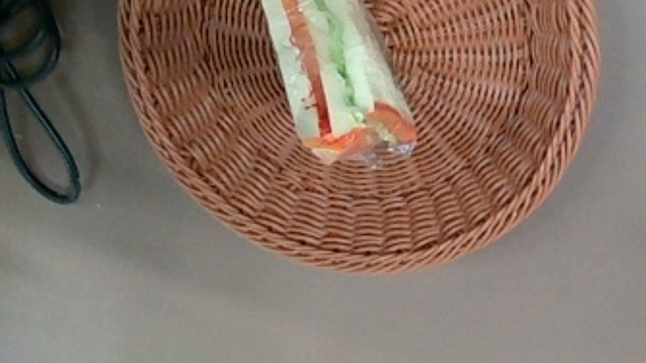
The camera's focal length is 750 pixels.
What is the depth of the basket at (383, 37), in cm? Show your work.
Physical span ≈ 29.0 cm
Endpoints: (118, 37), (596, 37)
Span in the image = 596 − 118 = 478 px
Depth = focal length × physical span ÷ span in the image = 750 × 29.0 ÷ 478 = 45.5 cm
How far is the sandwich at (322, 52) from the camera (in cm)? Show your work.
Physical span ≈ 5.9 cm
Endpoints: (280, 71), (374, 30)
Span in the image = √((374 − 280)² + (71 − 30)²) = 103 px
Depth = focal length × physical span ÷ span in the image = 750 × 5.9 ÷ 103 = 43.0 cm
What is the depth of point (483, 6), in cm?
46.7
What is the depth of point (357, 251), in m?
0.505
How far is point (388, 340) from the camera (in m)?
0.592
